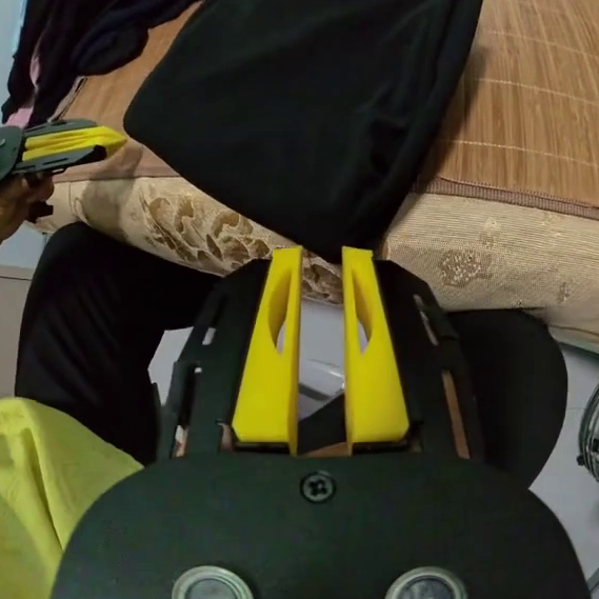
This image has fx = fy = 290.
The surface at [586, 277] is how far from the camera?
0.146 metres
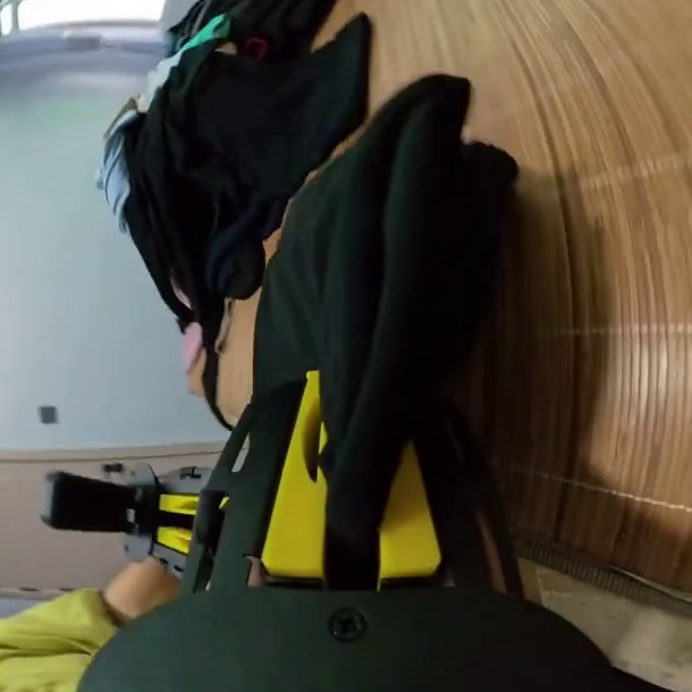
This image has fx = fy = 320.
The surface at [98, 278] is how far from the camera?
1.477 metres
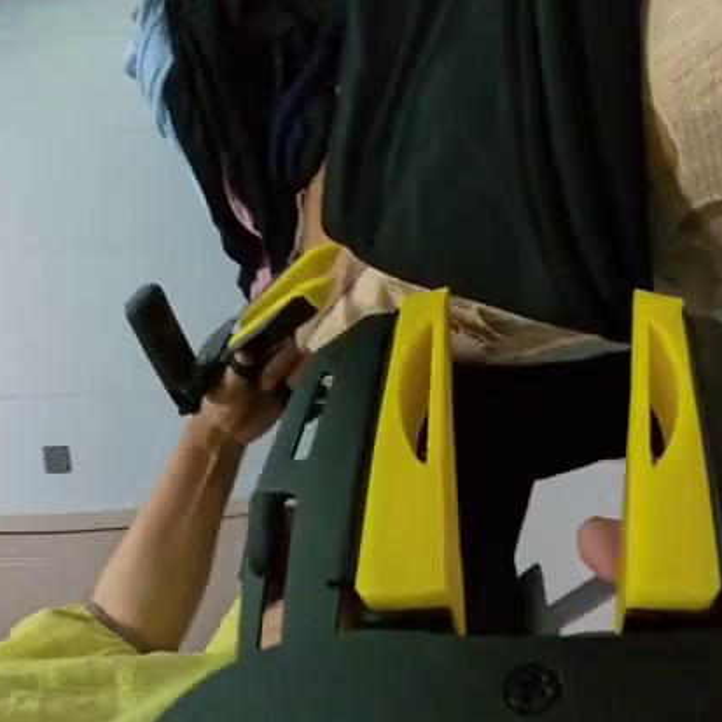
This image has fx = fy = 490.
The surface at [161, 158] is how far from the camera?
2.004 metres
